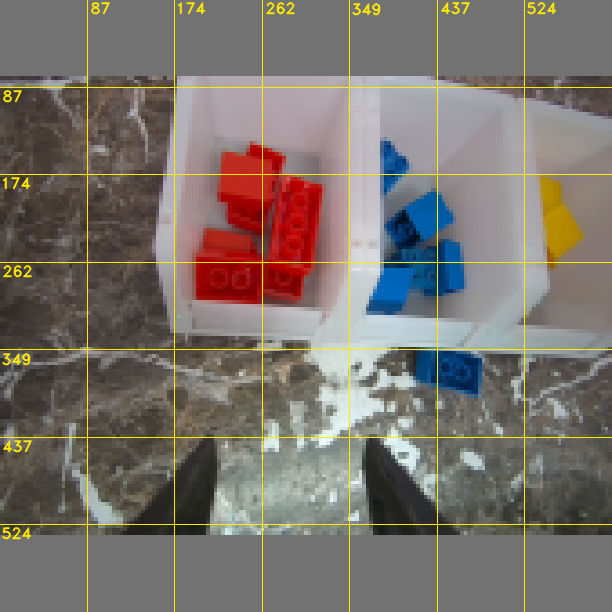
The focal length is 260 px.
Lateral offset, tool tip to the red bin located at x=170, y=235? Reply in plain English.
6.3 cm left to line up with the red bin located at x=170, y=235.

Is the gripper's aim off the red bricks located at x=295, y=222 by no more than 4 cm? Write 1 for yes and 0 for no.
0

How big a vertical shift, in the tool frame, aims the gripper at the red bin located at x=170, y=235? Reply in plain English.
Should be 5.6 cm up.

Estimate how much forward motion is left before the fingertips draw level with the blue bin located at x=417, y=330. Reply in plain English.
Still 10.3 cm.

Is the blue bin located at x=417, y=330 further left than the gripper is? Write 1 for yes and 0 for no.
0

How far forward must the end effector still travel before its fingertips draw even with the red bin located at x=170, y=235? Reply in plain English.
Still 8.2 cm.

